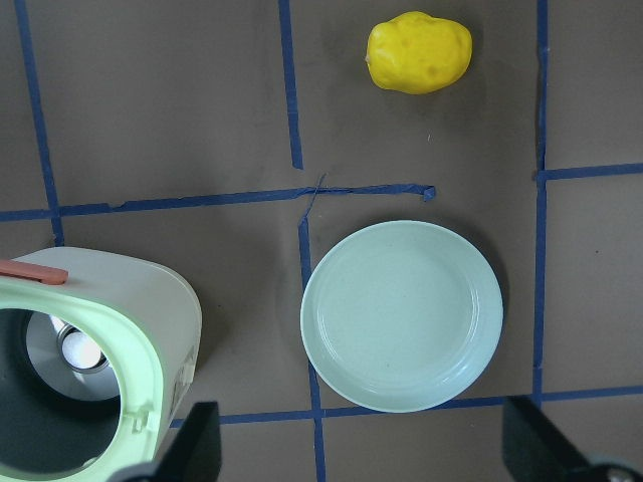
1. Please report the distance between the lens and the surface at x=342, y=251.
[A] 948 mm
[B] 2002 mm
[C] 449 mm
C
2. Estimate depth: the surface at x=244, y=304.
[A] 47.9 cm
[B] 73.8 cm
A
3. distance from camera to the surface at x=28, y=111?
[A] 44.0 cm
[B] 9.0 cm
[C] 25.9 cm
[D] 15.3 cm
A
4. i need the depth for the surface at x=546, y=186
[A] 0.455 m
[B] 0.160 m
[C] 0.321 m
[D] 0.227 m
A
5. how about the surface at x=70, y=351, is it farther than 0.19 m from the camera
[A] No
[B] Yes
B
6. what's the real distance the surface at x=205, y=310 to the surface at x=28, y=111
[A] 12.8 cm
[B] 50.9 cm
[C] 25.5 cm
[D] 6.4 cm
C
